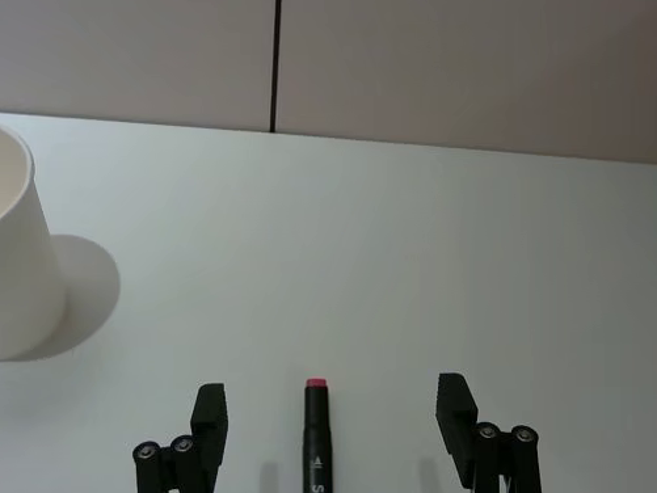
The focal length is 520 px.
<question>Find a red-tipped pen. Give the pixel, then the depth in millimetres.</question>
<answer>(315,454), 267 mm</answer>
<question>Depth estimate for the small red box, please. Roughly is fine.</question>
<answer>I can't tell, because I don't see any small red box.</answer>
<question>How far would I have to move to get from point (181,354) to point (555,468) in a straight line? Roughly is fine.</question>
<answer>229 mm.</answer>
